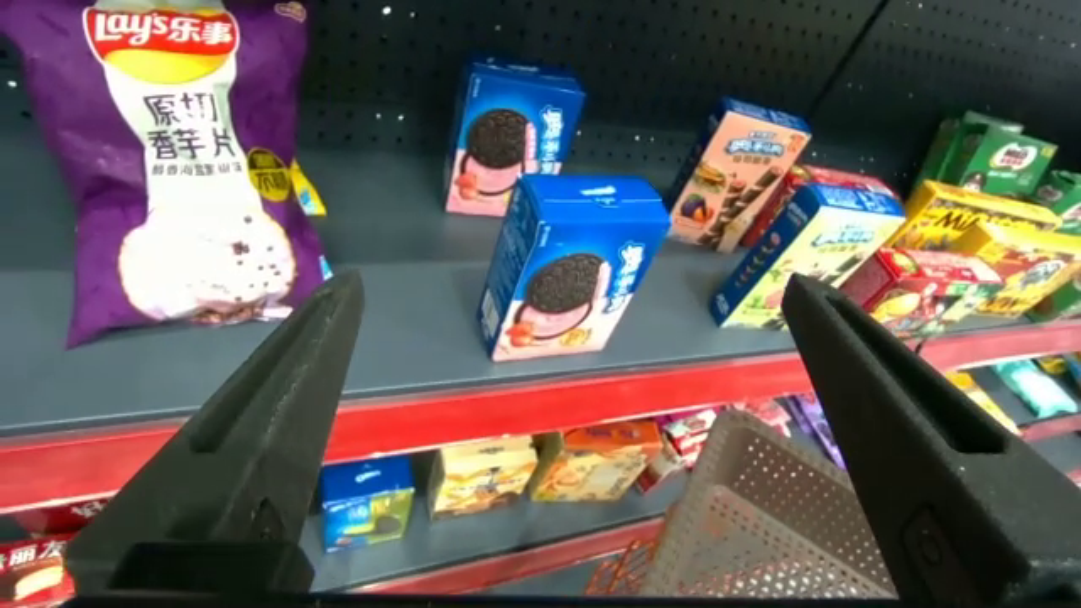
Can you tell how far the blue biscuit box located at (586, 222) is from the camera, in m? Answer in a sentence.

The blue biscuit box located at (586, 222) sits 0.34 metres from the camera.

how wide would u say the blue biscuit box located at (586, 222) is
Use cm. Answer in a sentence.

A grasp on the blue biscuit box located at (586, 222) requires a jaw opening of about 10 centimetres.

